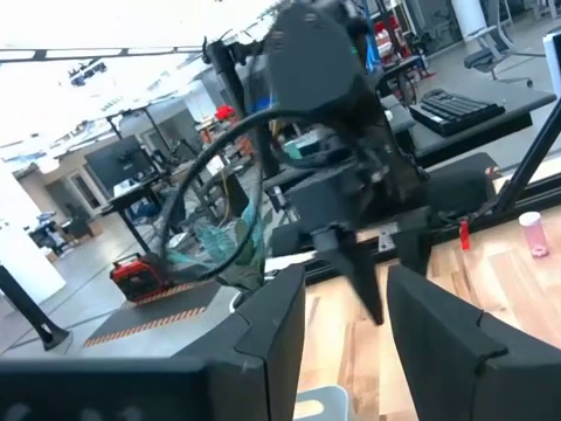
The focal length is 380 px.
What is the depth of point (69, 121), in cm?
463.1
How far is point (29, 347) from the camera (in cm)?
357.7
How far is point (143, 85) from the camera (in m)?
4.791
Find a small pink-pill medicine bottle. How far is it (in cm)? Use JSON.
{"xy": [528, 220], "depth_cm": 51.5}
